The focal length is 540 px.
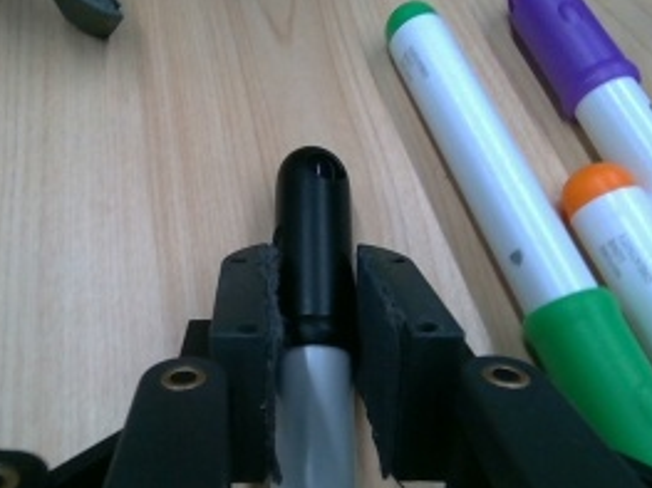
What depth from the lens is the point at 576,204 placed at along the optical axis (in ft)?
0.409

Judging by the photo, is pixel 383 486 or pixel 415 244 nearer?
pixel 383 486

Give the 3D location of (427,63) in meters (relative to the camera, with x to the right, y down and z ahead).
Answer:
(0.025, -0.045, 0.139)

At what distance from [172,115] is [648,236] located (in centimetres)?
11.2

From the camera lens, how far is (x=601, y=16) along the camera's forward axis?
0.171m

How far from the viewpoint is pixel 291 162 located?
0.103m

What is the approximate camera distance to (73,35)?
0.486ft

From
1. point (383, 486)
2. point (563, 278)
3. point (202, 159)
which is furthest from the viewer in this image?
point (202, 159)

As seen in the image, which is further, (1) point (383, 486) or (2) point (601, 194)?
(2) point (601, 194)

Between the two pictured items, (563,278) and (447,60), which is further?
(447,60)

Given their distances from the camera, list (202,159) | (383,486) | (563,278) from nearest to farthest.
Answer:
(383,486) → (563,278) → (202,159)

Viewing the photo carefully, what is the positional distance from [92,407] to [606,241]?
0.110m

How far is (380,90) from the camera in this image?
0.148m

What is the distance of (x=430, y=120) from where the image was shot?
0.137m

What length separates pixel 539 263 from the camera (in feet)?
0.369

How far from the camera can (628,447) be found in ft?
0.319

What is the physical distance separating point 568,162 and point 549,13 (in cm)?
4.0

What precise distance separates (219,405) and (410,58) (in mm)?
112

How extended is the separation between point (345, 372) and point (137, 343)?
47mm

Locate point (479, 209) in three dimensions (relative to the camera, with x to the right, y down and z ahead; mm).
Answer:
(34, -8, 124)

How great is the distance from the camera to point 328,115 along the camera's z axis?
0.142m

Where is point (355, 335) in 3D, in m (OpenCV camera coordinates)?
(0.005, 0.015, 0.089)

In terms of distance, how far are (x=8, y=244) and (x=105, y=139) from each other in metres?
0.035
